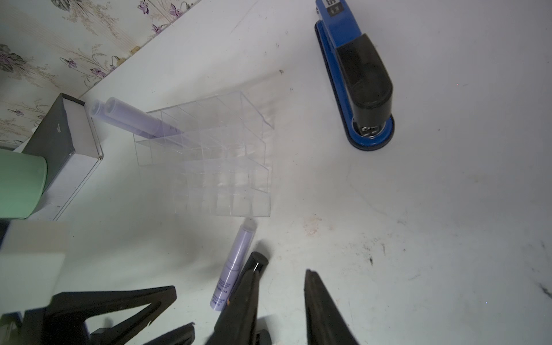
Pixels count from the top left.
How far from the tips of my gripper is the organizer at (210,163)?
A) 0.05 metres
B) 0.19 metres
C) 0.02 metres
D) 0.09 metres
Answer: B) 0.19 metres
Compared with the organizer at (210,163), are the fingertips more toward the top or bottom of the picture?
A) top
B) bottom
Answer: B) bottom
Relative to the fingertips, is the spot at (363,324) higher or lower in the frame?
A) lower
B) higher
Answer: A) lower
